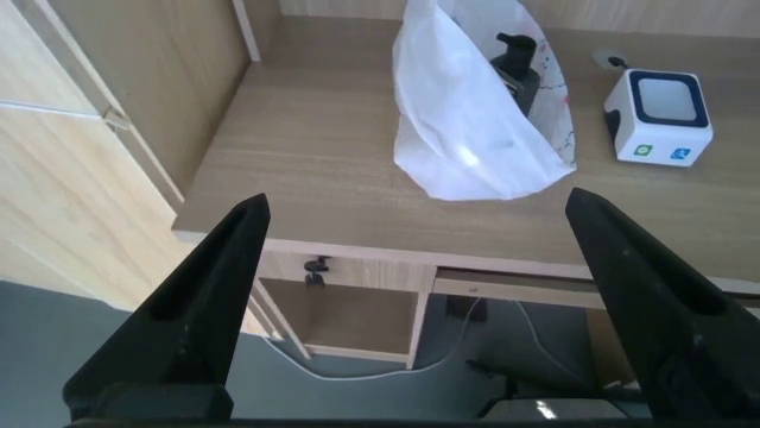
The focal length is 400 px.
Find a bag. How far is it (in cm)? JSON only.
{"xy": [473, 152], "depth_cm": 43.1}
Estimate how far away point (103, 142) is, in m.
0.433
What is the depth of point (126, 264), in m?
0.745
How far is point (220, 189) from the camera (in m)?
0.481
